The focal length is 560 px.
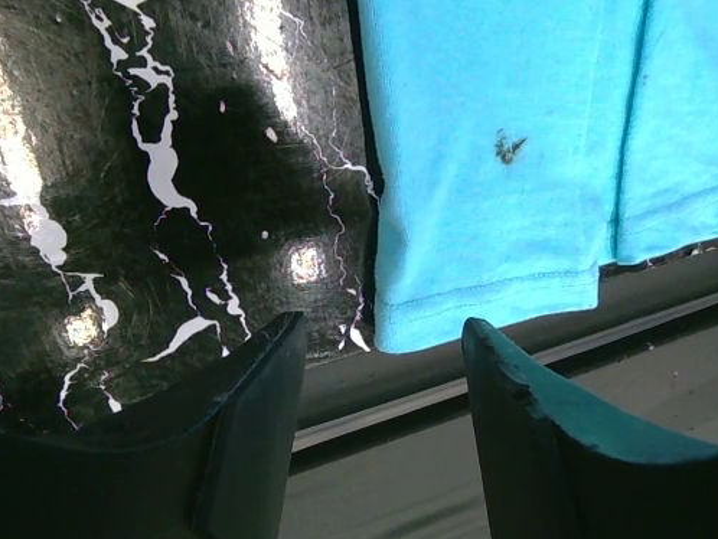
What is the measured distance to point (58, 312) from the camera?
16.0 centimetres

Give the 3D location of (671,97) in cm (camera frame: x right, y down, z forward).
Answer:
(11.2, -6.2, 19.3)

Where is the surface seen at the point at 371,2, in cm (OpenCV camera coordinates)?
(0.3, -7.1, 14.6)

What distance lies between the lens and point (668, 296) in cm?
25.5

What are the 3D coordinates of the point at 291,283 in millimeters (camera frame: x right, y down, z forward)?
(-21, 4, 180)

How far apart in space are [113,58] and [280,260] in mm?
71

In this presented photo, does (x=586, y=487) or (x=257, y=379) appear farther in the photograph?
(x=257, y=379)

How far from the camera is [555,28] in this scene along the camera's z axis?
170 mm

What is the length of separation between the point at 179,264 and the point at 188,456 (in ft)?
0.35

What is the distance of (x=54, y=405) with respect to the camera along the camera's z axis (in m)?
0.17

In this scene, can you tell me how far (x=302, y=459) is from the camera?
0.21 meters

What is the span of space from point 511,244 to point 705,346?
0.483 feet

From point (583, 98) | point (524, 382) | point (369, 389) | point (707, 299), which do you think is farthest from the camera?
point (707, 299)

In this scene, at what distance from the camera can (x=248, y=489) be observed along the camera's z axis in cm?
9.4

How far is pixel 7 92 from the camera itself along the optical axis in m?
0.14

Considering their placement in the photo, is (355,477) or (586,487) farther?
(355,477)

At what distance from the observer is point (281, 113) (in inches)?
6.20

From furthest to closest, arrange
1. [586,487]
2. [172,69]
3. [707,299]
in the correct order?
[707,299] → [172,69] → [586,487]

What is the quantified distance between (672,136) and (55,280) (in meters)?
0.21

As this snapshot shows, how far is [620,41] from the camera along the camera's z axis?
17.9 cm

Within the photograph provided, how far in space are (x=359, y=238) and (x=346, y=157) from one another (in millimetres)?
27

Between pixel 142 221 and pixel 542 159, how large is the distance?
12.8 cm

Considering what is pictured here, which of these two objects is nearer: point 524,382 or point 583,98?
point 524,382
